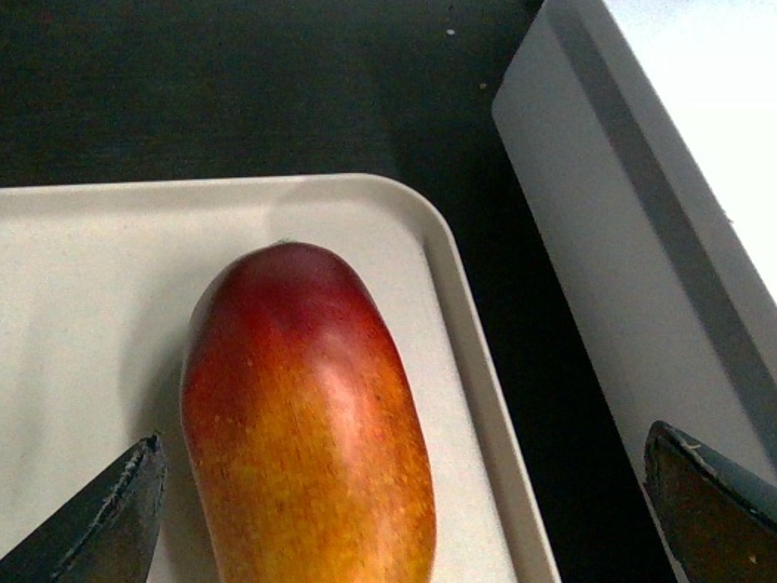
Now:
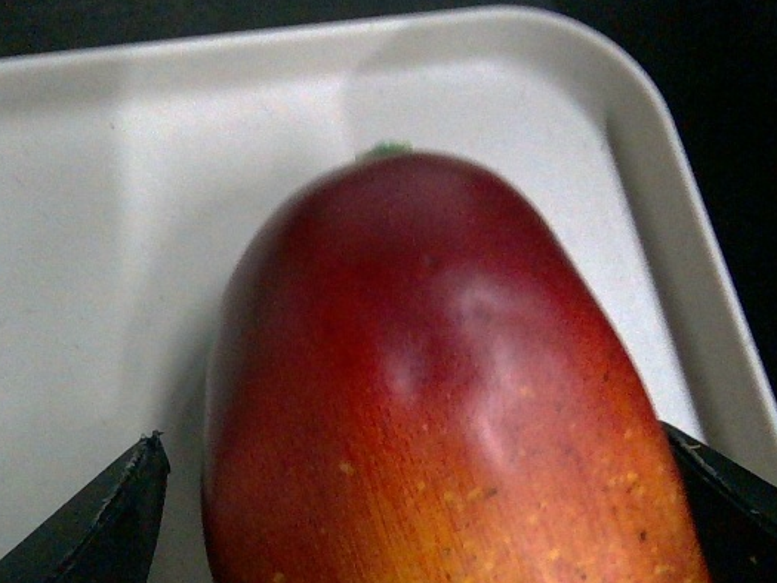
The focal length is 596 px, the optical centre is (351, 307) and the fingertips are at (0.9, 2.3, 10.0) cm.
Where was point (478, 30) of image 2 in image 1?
[348, 185]
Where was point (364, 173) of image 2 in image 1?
[271, 250]
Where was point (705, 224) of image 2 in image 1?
[468, 294]
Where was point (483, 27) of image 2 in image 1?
[350, 183]
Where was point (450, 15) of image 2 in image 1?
[331, 176]
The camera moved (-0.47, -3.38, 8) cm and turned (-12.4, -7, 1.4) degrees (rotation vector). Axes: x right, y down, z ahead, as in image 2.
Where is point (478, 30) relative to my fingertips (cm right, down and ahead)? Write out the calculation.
Same point in image 1: (348, 185)
Lens distortion: small
Without the rotation = (348, 185) rotated by (12.4, 7, -1.4) degrees = (419, 40)
Shift in x = 419 - 478 = -59 px
Pixels from centre = 419 - 351 = 68 px
Depth = (focal length × move right - pixels from centre × move ahead) / shift = (596 × (-0.47) - 68 × 8) / (-59) = (-280.12 - 544) / (-59) = -824.12 / (-59) = 14.0 cm
Right of the camera = (x - centre x) × depth / focal length = (478 - 351) × 14.0 / 596 = 3.0 cm
Down from the camera = (y - centre y) × depth / focal length = (30 - 307) × 14.0 / 596 = -6.5 cm
From the fingertips = (right, down, depth) - fingertips = (3.0, -6.5, 14.0) - (0.9, 2.3, 10.0) = (2.1, -8.8, 4.0) cm
Between the fingers? no
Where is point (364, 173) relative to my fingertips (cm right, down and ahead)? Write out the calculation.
Same point in image 1: (271, 250)
Lens distortion: small
Without the rotation = (271, 250) rotated by (12.4, 7, -1.4) degrees = (340, 117)
Shift in y = 117 - 173 = -56 px
Pixels from centre = 117 - 307 = -190 px
Depth = (focal length × move down - pixels from centre × move ahead) / shift = (596 × (-3.38) - (-190) × 8) / (-56) = (-2014.48 - (-1520)) / (-56) = -494.48 / (-56) = 8.8 cm
Right of the camera = (x - centre x) × depth / focal length = (364 - 351) × 8.8 / 596 = 0.2 cm
Down from the camera = (y - centre y) × depth / focal length = (173 - 307) × 8.8 / 596 = -2.0 cm
From the fingertips = (right, down, depth) - fingertips = (0.2, -2.0, 8.8) - (0.9, 2.3, 10.0) = (-0.7, -4.3, -1.2) cm
Between the fingers? no
